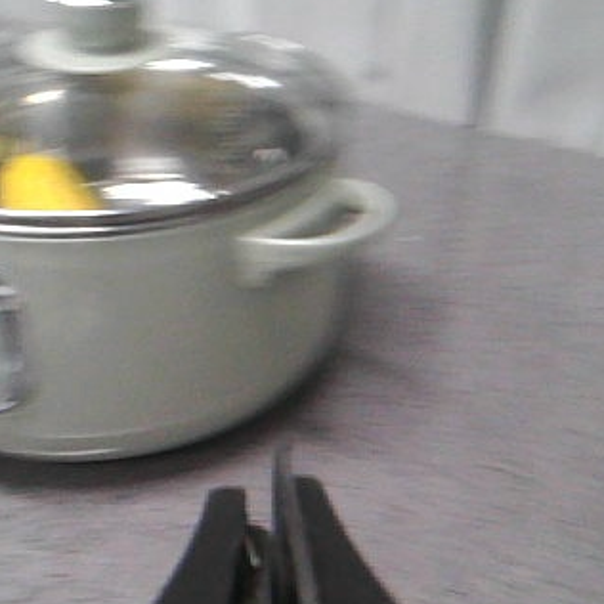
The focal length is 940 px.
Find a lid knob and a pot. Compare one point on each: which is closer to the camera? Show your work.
Lid knob: pixel (96, 6), depth ≈ 41.2 cm
Pot: pixel (100, 226), depth ≈ 36.2 cm
Compare the depths: 36.2 < 41.2
Closer to the camera: pot
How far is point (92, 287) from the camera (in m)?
0.372
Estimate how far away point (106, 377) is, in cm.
39.5
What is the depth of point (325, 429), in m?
0.470
